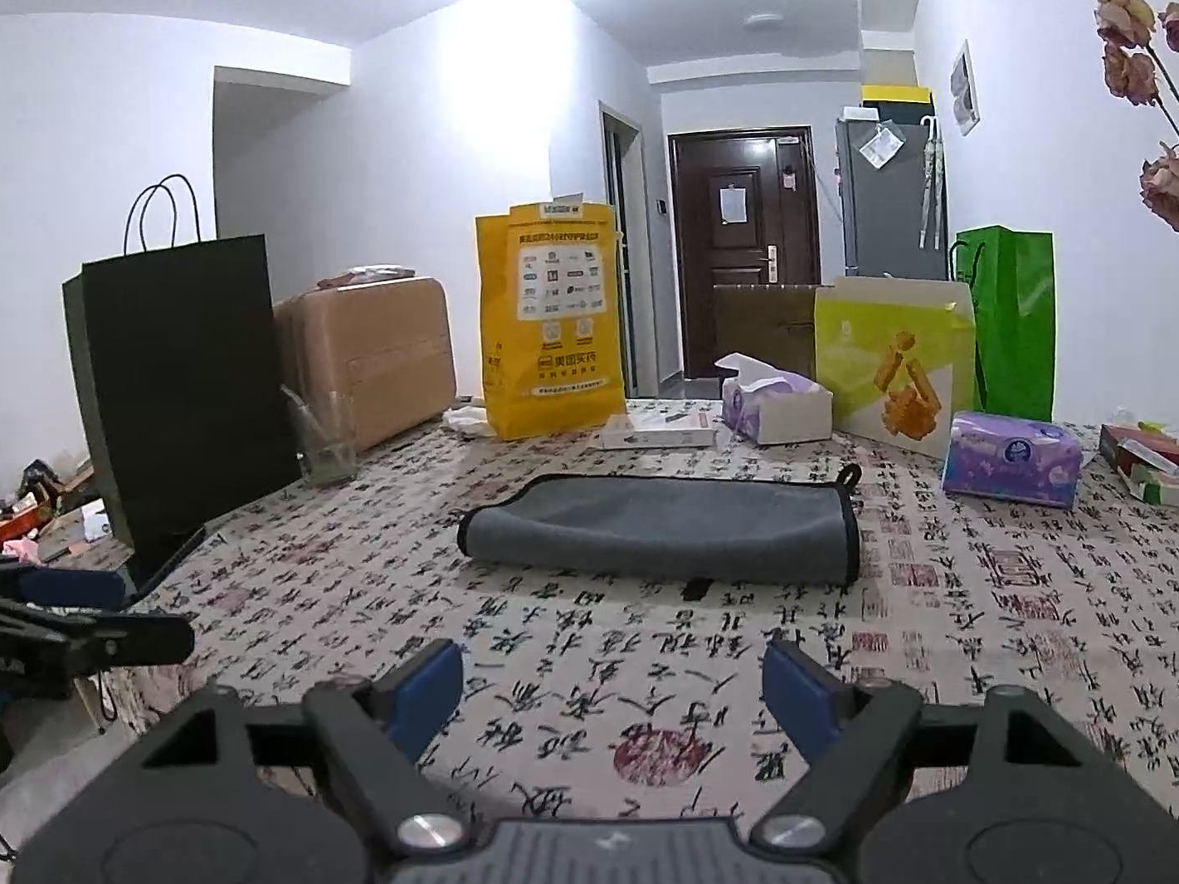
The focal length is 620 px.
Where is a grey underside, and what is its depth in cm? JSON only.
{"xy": [643, 526], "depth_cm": 46.9}
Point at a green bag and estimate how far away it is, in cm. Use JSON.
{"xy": [1007, 267], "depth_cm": 56.4}
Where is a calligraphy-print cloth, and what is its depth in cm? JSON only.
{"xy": [611, 695], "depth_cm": 31.2}
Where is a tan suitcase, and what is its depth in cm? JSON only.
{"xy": [375, 346], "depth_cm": 79.6}
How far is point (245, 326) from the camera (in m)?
0.618
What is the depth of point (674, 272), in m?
4.864
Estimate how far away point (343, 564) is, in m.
0.484
